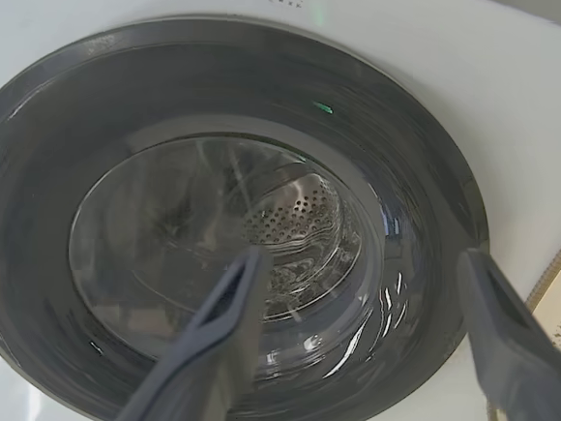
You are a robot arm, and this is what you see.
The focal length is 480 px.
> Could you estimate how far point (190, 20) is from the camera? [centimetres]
About 32.8 cm.
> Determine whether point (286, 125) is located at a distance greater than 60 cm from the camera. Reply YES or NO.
NO.
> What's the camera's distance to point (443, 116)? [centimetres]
It's about 37.4 cm away.
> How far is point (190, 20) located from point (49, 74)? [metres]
The distance is about 0.101 m.
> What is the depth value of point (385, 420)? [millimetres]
The depth is 584 mm.
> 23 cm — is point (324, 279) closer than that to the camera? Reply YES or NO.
NO.
